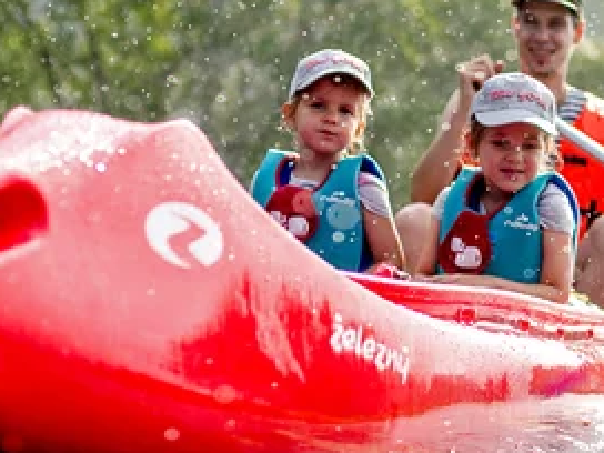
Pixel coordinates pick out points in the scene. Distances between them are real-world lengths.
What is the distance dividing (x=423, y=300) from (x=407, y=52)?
65.4m

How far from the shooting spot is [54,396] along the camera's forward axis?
8054mm

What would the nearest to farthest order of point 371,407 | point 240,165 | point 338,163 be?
1. point 371,407
2. point 338,163
3. point 240,165

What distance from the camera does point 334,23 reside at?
3058 inches

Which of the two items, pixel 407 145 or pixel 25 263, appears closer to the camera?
pixel 25 263

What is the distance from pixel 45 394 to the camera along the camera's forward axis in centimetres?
802

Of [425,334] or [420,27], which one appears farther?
[420,27]

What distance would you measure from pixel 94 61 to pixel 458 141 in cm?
5446

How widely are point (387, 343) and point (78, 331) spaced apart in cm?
228

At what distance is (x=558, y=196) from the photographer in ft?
46.4

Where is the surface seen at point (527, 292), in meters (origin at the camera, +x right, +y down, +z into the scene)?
(0.78, 0.23, 14.00)

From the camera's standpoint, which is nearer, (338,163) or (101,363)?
(101,363)

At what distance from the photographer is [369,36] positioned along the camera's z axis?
77.5 metres

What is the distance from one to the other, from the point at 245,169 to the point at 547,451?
6369 cm

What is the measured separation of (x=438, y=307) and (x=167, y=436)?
3.46m

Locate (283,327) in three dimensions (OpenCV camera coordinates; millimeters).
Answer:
(-42, 227, 9165)

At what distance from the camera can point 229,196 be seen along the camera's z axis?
911 centimetres

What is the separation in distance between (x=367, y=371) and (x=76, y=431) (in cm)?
178

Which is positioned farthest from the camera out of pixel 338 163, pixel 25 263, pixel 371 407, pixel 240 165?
pixel 240 165

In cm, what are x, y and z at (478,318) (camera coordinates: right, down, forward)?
(55, 29, 1260)

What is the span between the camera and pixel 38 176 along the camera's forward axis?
26.6 ft

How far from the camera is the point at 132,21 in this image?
7235 cm

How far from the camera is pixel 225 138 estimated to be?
7859 cm
